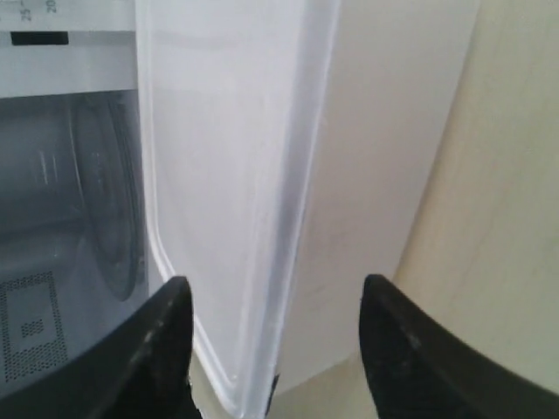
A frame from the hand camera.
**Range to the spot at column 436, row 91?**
approx. 0.125 m

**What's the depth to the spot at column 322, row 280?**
approx. 0.135 m

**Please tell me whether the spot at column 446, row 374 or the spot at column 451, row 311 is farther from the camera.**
the spot at column 451, row 311

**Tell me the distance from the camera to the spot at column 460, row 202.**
approx. 0.135 m

